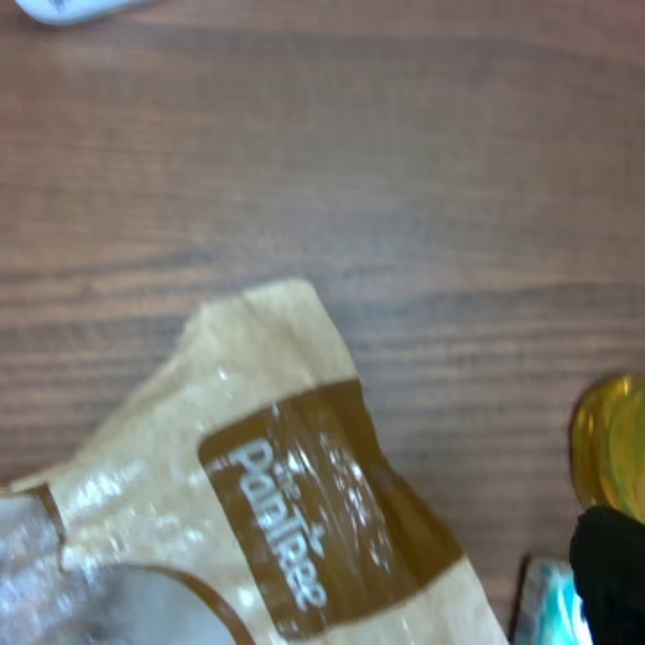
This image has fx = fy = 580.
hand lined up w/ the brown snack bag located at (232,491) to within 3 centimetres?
no

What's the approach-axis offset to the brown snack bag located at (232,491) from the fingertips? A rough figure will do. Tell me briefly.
7 centimetres more.

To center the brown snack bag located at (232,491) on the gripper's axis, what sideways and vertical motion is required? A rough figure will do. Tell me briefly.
You'd move 2 centimetres left and 5 centimetres down.

